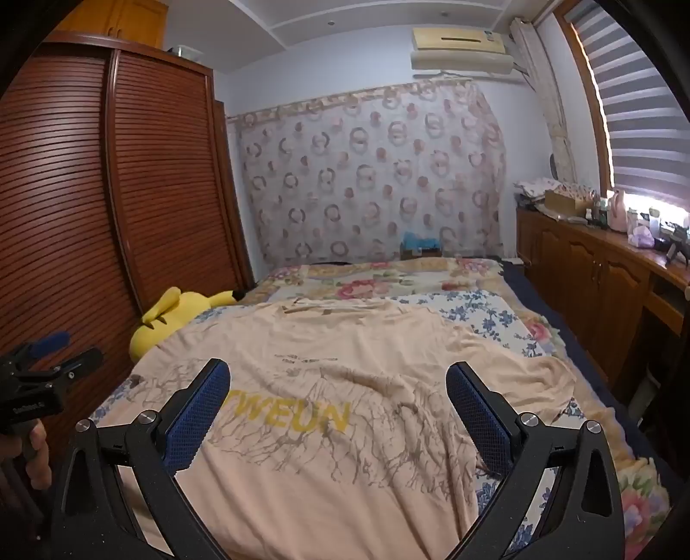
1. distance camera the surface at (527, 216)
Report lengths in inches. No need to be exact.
65 inches
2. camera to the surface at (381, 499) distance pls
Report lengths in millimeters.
164 millimeters
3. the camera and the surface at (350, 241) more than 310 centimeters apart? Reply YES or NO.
NO
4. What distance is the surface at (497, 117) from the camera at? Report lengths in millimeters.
1579 millimeters
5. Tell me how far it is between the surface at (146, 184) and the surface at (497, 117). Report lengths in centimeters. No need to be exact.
244 centimeters
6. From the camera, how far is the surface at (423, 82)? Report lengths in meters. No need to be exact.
1.61 meters
